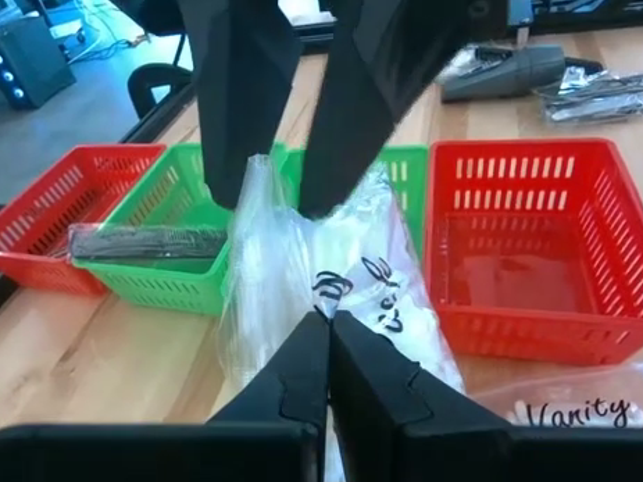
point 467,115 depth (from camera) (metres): 0.458
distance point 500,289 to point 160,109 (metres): 0.470
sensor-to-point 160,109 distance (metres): 0.571
